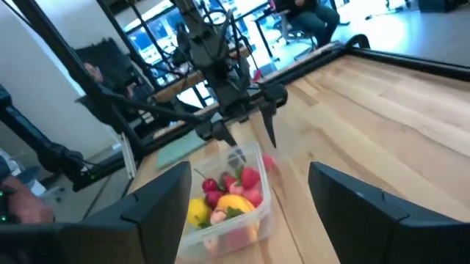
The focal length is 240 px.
Measured left/right from the fingertips, the lemon located at <200, 212> sits 6.2 centimeters left.
In the tool frame, the up-or-down offset from the tool line to the red strawberry located at <250, 178> is 14.2 centimeters down.
The scene depth at the red strawberry located at <250, 178> is 37.0 centimeters.
For the fingertips to be even with the lemon located at <200, 212>, the arm must advance 20.4 centimeters.
